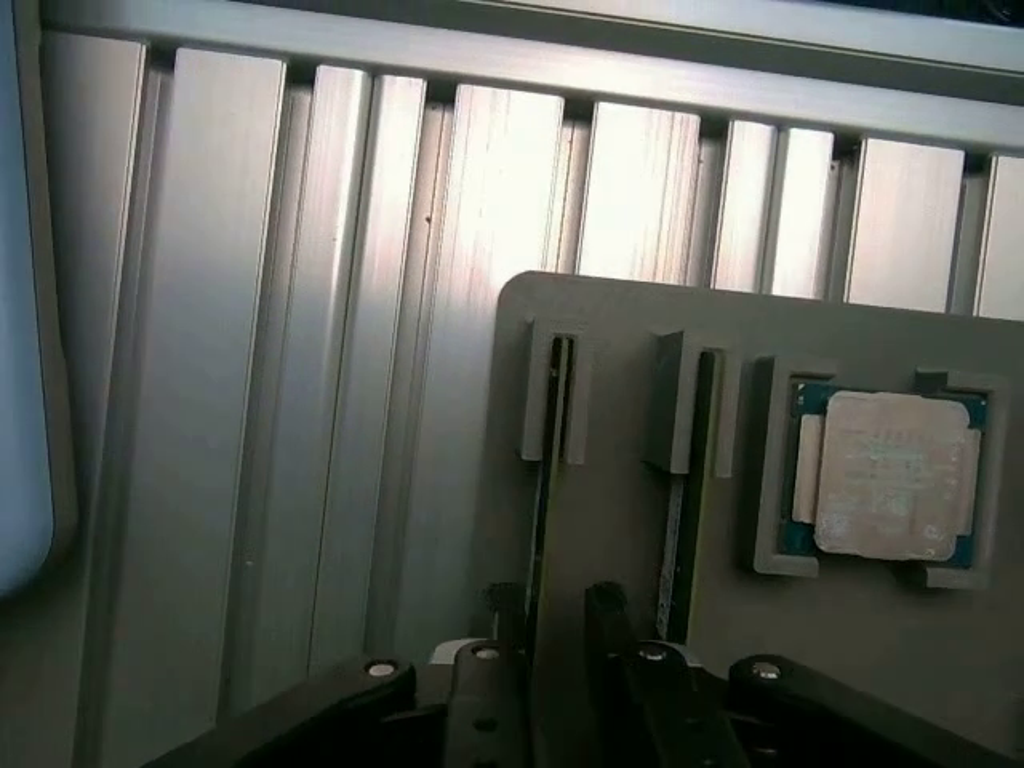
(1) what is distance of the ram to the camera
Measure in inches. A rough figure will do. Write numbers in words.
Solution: Six inches.
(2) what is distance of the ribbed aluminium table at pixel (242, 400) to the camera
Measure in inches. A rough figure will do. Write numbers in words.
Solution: Seven inches.
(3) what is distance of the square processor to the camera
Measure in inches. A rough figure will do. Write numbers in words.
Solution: Six inches.
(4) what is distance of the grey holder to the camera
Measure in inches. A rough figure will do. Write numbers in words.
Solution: Seven inches.
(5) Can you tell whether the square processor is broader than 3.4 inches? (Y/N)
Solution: N.
